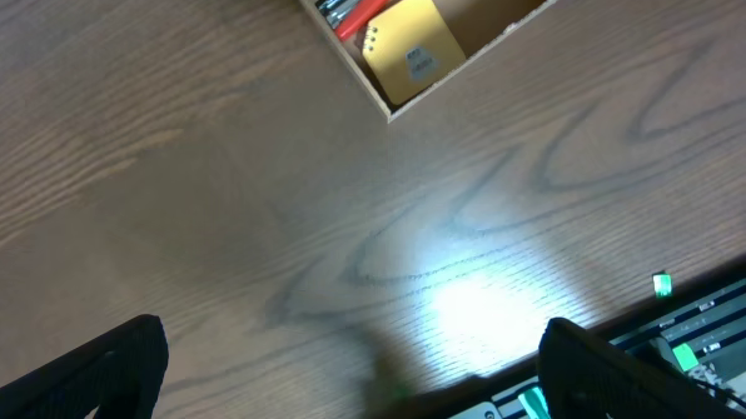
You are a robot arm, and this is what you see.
Seen from the camera, to align the gripper with the yellow notepad, should I move the yellow notepad left or right?
Left
Compared with panning right, does panning the camera left carry more or less chance of the box at pixel (491,1) blocking the middle of the view?
Less
Should a planner that only sees the right half of the picture be able to grasp the box at pixel (491,1)?
Yes
